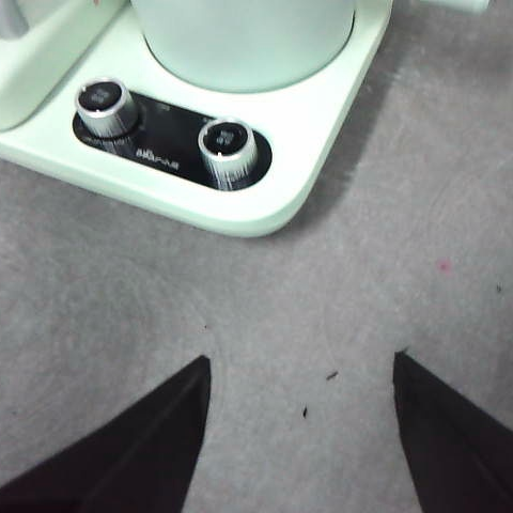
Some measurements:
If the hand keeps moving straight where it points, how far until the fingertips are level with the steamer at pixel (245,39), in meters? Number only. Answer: 0.213
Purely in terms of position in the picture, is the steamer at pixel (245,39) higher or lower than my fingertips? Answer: higher
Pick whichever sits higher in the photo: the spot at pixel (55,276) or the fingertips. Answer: the spot at pixel (55,276)
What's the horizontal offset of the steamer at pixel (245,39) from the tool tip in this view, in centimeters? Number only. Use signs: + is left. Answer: +3.3
